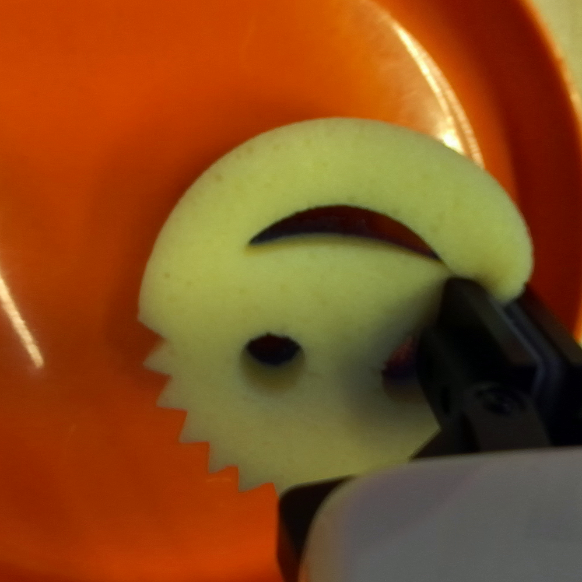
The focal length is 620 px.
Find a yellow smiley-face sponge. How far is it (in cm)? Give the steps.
Location: (328, 291)
Edge pixels: (212, 470), (419, 133)
Apparent span = √((419 − 212)² + (470 − 133)²) = 395 px
True span ≈ 10.3 cm
Depth = focal length × true span ÷ apparent span = 620 × 10.3 ÷ 395 = 16.2 cm
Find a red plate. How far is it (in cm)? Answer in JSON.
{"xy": [24, 467], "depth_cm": 21.1}
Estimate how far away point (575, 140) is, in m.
0.17
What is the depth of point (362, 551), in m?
0.07
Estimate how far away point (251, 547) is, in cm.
23.5
